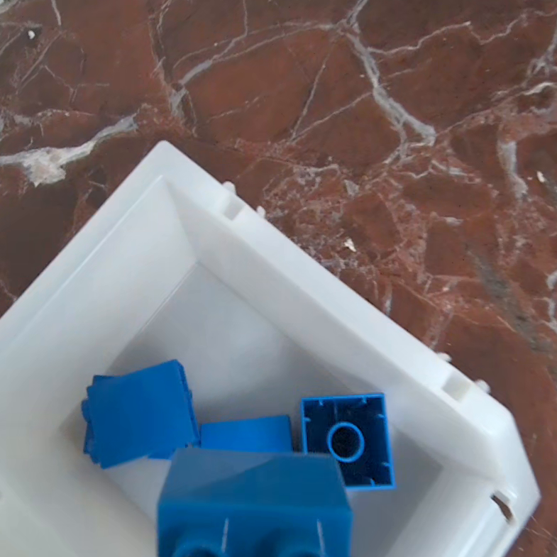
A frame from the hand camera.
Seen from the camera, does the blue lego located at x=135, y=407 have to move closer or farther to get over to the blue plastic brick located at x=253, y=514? closer
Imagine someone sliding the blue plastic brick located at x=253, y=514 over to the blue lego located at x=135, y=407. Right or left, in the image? left
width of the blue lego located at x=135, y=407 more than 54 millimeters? No
